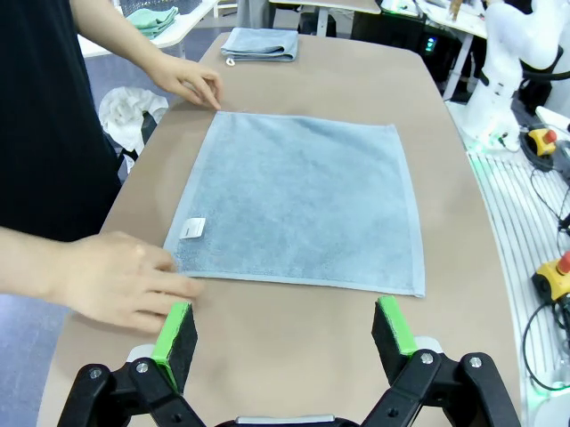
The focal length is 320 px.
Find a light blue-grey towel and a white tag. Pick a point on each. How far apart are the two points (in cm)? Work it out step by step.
Light blue-grey towel: pixel (305, 200), depth ≈ 46.6 cm
White tag: pixel (192, 227), depth ≈ 43.1 cm
Gap across the image ≈ 16.1 cm
Depth gap = 46.6 − 43.1 = 3.5 cm
Distance = √(gap across the image² + depth gap²) = √(16.1² + 3.5²) = 16.5 cm
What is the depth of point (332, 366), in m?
0.33
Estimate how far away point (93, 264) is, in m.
0.28
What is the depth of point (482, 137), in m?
0.77
